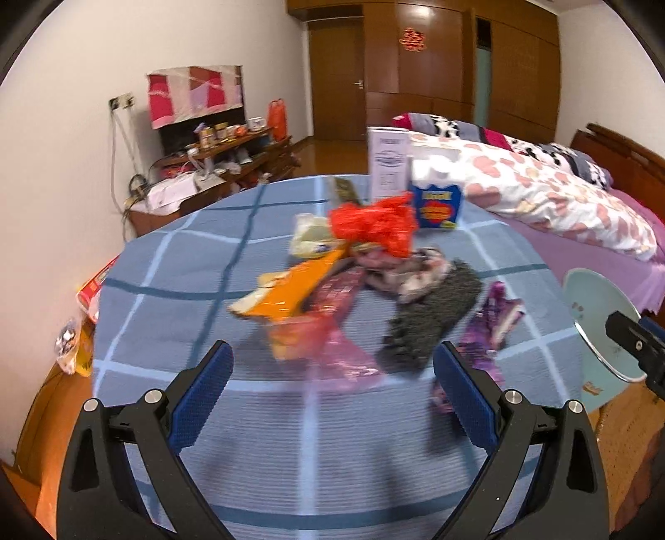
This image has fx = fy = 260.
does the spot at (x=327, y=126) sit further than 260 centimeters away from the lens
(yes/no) Yes.
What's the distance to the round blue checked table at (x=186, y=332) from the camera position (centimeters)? 21.5 centimeters.
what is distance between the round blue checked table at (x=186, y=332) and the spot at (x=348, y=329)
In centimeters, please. 15.5 centimeters.
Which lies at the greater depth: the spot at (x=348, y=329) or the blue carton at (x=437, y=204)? The blue carton at (x=437, y=204).
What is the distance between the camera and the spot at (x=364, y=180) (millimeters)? 475 millimeters.
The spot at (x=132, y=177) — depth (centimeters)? 106.5 centimeters.
